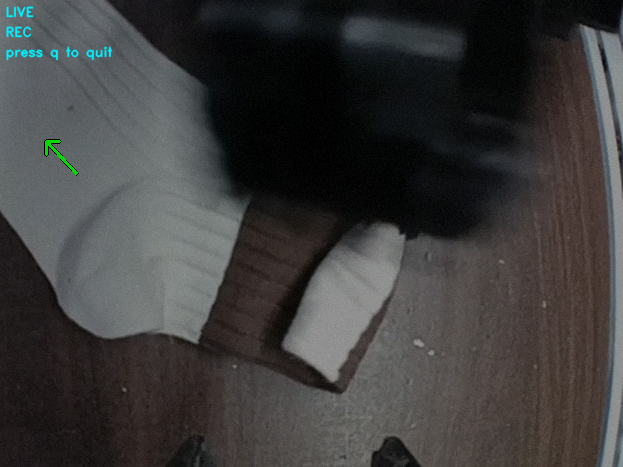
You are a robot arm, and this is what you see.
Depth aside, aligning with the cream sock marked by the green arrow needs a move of 8.1 cm left and 5.5 cm up.
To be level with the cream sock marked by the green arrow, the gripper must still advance 7.0 cm.
